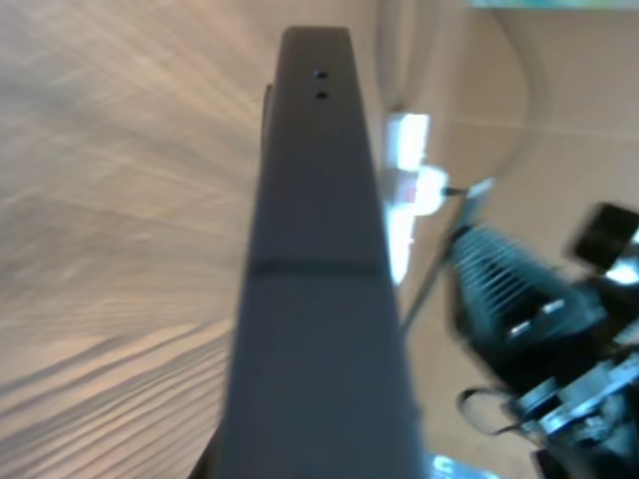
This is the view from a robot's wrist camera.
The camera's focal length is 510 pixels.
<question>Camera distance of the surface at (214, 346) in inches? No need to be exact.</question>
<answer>12 inches</answer>
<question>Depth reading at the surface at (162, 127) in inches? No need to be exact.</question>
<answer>9 inches</answer>
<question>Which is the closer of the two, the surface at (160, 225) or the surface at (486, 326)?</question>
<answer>the surface at (160, 225)</answer>
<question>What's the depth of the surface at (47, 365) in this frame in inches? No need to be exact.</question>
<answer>7 inches</answer>
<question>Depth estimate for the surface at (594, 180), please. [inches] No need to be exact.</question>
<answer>34 inches</answer>
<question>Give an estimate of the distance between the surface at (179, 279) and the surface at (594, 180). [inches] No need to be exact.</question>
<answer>32 inches</answer>
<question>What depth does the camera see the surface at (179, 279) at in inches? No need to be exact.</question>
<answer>10 inches</answer>
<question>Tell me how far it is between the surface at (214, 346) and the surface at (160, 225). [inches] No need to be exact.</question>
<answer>4 inches</answer>
